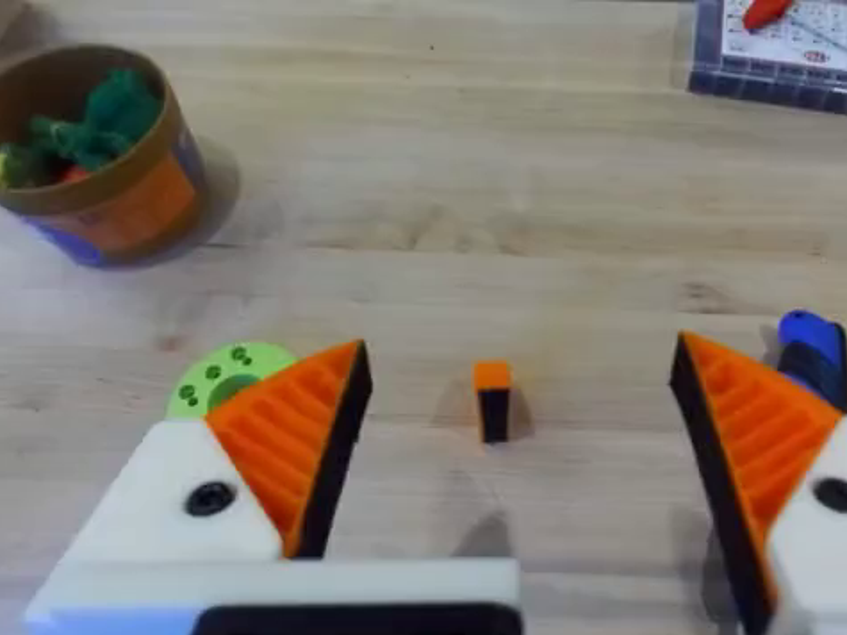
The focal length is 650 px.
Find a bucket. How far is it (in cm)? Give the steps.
Position in the image: (116, 214)
Endpoints: (29, 60), (129, 261)
Size in the image = sqrt((129 - 29)^2 + (261 - 60)^2) = 225 px
Actual size: about 15.8 cm
Distance = focal length * actual size / size in the image = 650 * 15.8 / 225 = 45.6 cm
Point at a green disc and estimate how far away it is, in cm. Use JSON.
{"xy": [239, 364], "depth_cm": 42.6}
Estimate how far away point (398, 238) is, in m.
0.503
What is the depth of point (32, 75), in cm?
47.0
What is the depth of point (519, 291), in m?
0.481
